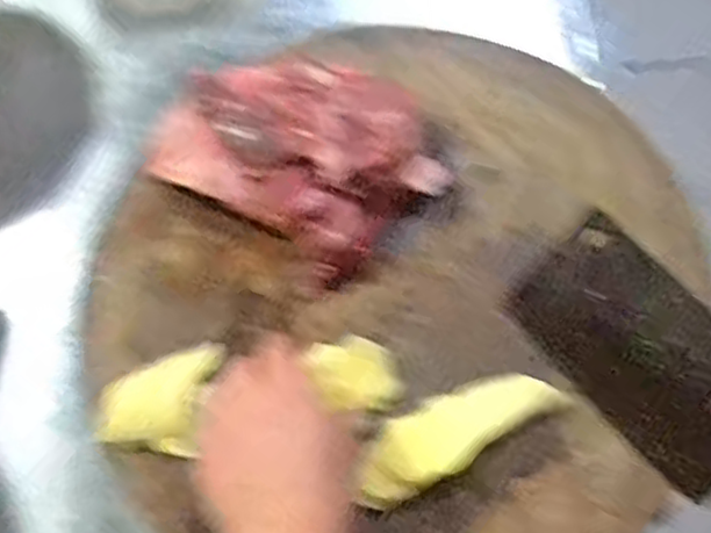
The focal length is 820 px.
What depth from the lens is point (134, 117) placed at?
753 mm

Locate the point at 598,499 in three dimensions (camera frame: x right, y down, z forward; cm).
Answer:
(16.2, 15.5, 53.7)

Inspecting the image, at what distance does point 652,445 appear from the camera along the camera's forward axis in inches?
21.31

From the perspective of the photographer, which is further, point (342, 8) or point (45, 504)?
point (342, 8)

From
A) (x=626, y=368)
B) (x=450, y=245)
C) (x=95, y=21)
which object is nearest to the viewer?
(x=626, y=368)

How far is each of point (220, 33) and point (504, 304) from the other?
399 millimetres

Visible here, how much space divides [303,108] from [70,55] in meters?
0.285

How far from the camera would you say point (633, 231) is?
0.609 meters

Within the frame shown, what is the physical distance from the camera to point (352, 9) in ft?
2.575

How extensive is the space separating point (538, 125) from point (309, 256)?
0.203 m

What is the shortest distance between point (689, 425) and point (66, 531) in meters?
0.459

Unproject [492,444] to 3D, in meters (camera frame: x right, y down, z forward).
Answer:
(0.093, 0.121, 0.551)

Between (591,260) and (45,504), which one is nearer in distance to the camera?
(591,260)

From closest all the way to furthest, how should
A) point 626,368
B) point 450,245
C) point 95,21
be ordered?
point 626,368 < point 450,245 < point 95,21

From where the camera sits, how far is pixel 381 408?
0.558m

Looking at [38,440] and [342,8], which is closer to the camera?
[38,440]

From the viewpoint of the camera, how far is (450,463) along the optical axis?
544 mm

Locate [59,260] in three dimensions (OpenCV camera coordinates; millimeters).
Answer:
(-256, -5, 709)

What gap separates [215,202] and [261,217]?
0.041 meters

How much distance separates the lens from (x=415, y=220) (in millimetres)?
609

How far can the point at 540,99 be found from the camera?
2.086ft

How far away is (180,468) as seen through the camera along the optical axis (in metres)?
0.551

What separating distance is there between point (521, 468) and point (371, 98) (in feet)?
0.933
